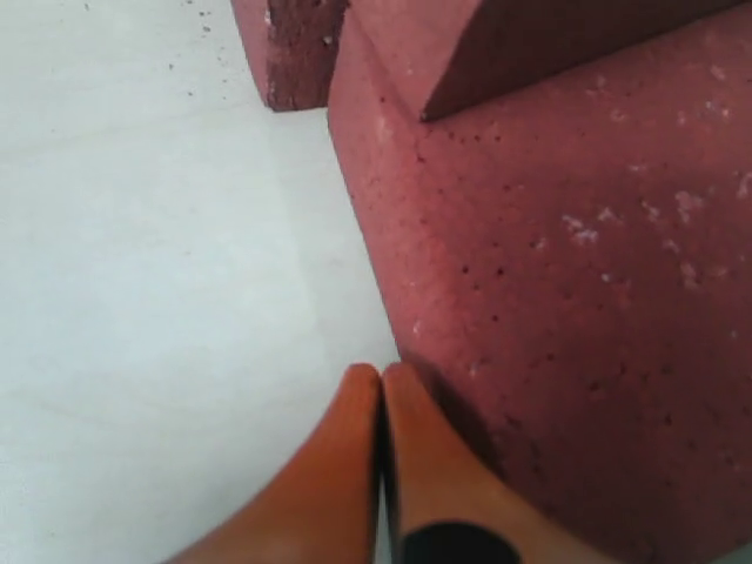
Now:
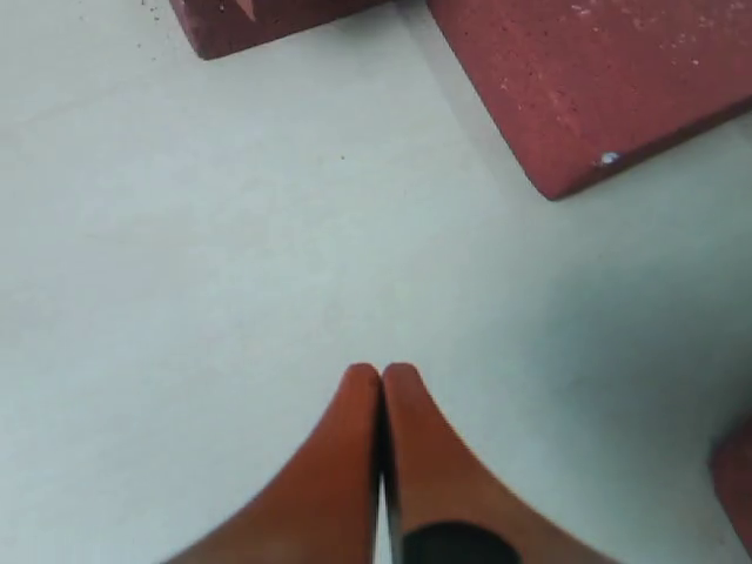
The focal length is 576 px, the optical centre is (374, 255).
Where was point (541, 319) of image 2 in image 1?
out of view
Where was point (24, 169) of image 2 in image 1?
out of view
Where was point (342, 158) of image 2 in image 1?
hidden
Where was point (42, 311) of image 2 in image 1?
out of view
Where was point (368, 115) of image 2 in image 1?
hidden
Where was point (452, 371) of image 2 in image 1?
out of view
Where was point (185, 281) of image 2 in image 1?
[175, 511]
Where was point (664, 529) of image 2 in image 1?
out of view
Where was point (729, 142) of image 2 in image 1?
out of view
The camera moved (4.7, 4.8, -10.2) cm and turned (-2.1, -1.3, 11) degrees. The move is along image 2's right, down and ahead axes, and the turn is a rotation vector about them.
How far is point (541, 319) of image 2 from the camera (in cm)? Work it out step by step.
Same point in image 1: out of view, so can't triangulate
Depth ≈ 24.8 cm
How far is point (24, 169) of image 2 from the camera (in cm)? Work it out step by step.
Same point in image 1: out of view, so can't triangulate
Depth ≈ 23.8 cm
